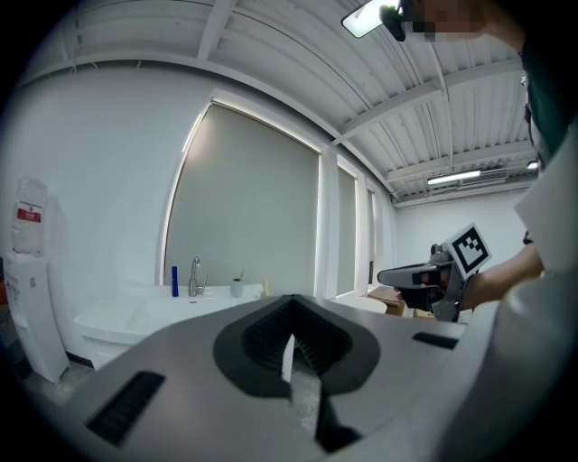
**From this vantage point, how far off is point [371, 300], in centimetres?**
132.3 centimetres.

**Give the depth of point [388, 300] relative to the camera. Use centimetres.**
126.9 centimetres.

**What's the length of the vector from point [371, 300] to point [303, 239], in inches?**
42.0 inches.

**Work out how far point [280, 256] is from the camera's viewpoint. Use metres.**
1.283 metres.

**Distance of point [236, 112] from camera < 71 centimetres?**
No.

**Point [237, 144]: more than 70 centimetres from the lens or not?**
Yes.

